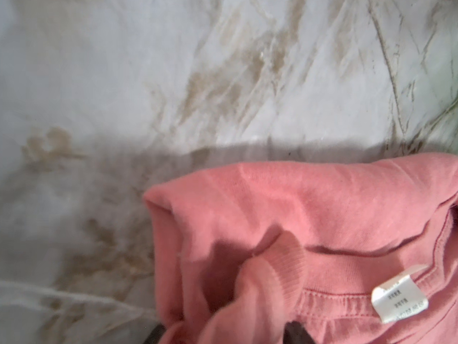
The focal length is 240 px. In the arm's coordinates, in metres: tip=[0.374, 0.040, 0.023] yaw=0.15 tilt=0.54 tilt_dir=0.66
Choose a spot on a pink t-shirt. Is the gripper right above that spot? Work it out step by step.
Pink t-shirt: pixel (280, 241)
Where the gripper would land: (230, 332)
Gap right in the image ≈ 0.024 m
Gap up in the image ≈ 0.030 m
Image right, in the arm's axes = (cos(yaw), sin(yaw)) = (cos(0.15), sin(0.15)) = (0.989, 0.149)
Image up, in the arm's axes = (-sin(yaw), cos(yaw)) = (-0.149, 0.989)
Move = gap right × image right + gap up × image up = 0.024 × (0.989, 0.149) + 0.030 × (-0.149, 0.989) = (0.019, 0.033) m
Target = tip + move = (0.374, 0.040) + (0.019, 0.033) = (0.393, 0.073) m
Length of the move = √(0.019² + 0.033²) = 0.038 m
Lined up (within 0.02 m)? 0.038 ≥ 0.02, so no
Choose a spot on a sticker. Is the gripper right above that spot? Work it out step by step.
Sticker: pixel (400, 300)
Where the gripper would land: (230, 332)
Gap right in the image ≈ 0.107 m
Gap up in the image ≈ -0.017 m, ignoring height (the point only appears above the landing spot because of the viewpoint)
Image right, in the arm's axes = (cos(yaw), sin(yaw)) = (cos(0.15), sin(0.15)) = (0.989, 0.149)
Image up, in the arm's axes = (-sin(yaw), cos(yaw)) = (-0.149, 0.989)
Move = gap right × image right + gap up × image up = 0.107 × (0.989, 0.149) + (-0.017) × (-0.149, 0.989) = (0.108, -0.001) m
Target = tip + move = (0.374, 0.040) + (0.108, -0.001) = (0.482, 0.039) m
Length of the move = √(0.108² + (-0.001)²) = 0.108 m
Lined up (within 0.02 m)? 0.108 ≥ 0.02, so no
